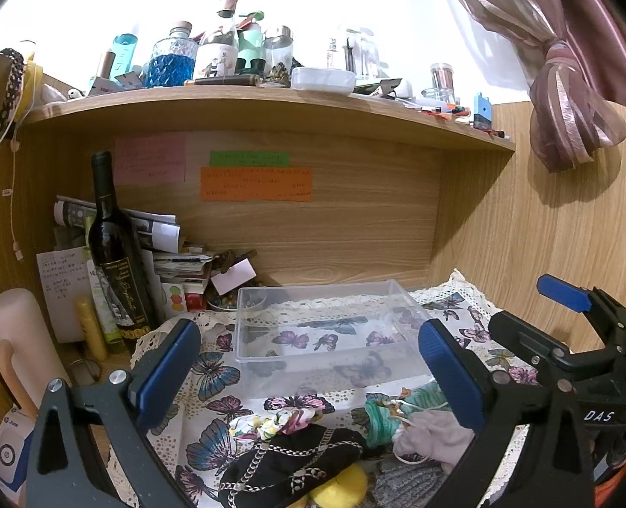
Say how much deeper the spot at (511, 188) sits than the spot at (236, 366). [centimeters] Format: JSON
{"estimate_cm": 5.0}
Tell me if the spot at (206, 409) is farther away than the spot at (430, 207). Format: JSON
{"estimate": false}
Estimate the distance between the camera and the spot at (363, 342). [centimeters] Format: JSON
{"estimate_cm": 39.4}
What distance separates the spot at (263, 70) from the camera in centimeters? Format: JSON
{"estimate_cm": 29.6}
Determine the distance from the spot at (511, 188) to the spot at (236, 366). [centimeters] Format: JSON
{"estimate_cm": 54.0}
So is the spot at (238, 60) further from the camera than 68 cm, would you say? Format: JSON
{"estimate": false}
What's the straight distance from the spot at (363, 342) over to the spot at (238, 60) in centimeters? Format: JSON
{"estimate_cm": 45.5}
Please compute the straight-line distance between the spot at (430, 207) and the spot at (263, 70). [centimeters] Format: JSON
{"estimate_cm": 47.0}
